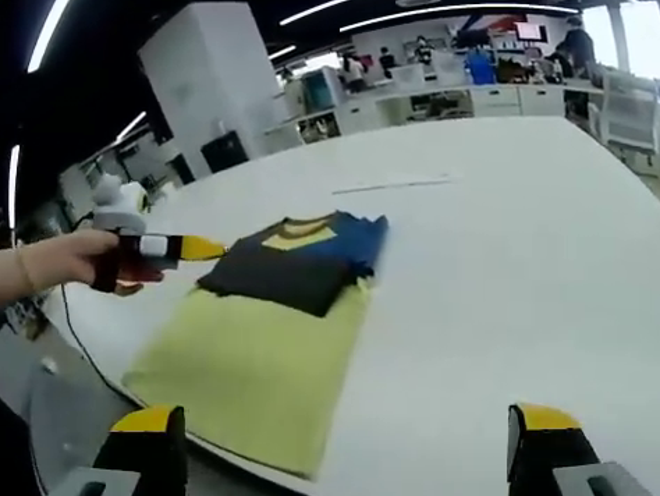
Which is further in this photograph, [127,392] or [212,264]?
[212,264]

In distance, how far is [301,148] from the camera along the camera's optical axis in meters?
1.27

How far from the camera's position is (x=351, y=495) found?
0.564ft

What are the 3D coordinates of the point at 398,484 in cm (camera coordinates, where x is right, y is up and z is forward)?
(5.2, -18.0, 16.9)

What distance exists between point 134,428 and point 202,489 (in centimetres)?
24.5

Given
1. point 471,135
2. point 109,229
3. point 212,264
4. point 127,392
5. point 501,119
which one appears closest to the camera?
point 109,229

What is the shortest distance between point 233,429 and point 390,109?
2.95 meters

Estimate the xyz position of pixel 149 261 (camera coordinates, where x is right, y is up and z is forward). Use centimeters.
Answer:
(-21.0, -1.0, 29.8)

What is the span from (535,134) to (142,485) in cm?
99.3

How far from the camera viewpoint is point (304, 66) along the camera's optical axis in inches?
201.10

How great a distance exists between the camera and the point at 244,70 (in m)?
2.78

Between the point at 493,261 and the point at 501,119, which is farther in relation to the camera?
the point at 501,119

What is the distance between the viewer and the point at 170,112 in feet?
9.56

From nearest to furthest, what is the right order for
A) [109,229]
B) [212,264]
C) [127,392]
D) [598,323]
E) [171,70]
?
[598,323]
[109,229]
[127,392]
[212,264]
[171,70]

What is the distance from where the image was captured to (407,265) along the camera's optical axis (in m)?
0.39

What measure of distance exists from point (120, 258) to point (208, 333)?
177 mm

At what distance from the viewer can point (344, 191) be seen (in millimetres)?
674

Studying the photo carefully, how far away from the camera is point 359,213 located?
55.9cm

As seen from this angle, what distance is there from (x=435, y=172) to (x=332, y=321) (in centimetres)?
44.1

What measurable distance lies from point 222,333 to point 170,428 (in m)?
0.34

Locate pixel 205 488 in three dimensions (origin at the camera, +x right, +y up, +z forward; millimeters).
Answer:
(-138, -246, 212)

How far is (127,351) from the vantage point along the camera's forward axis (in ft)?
1.45

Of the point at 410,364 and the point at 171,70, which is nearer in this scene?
the point at 410,364
